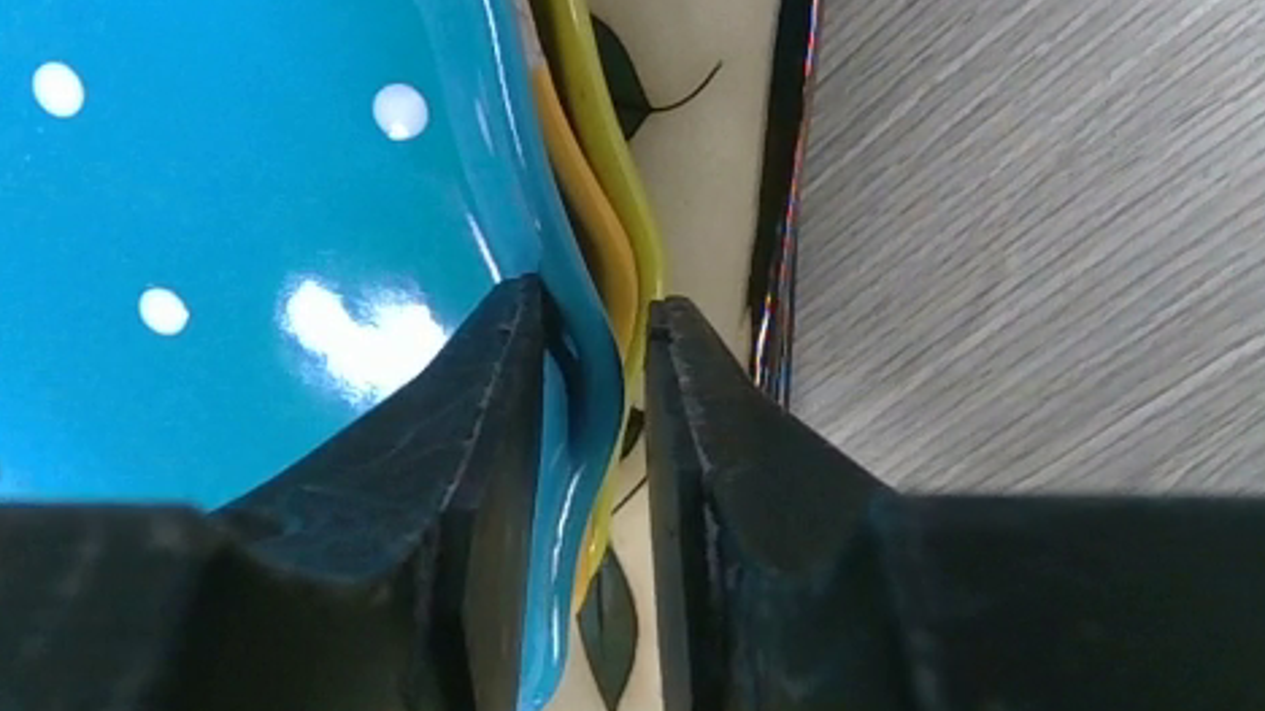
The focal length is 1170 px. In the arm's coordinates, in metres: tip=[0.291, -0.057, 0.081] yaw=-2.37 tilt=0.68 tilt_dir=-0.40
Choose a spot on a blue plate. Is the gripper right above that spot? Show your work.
Blue plate: at (6, 177)
Spot straight below the gripper: (591, 319)
Gap right in the image ≈ -0.084 m
Gap up in the image ≈ 0.014 m
Image right, in the arm's axes = (cos(yaw), sin(yaw)) = (cos(-2.37), sin(-2.37)) = (-0.717, -0.697)
Image up, in the arm's axes = (-sin(yaw), cos(yaw)) = (0.697, -0.717)
Move = gap right × image right + gap up × image up = -0.084 × (-0.717, -0.697) + 0.014 × (0.697, -0.717) = (0.070, 0.049) m
Target = tip + move = (0.291, -0.057) + (0.070, 0.049) = (0.361, -0.008) m
Distance to move = √(0.070² + 0.049²) = 0.085 m
Lined up (within 0.02 m)? 0.085 ≥ 0.02, so no
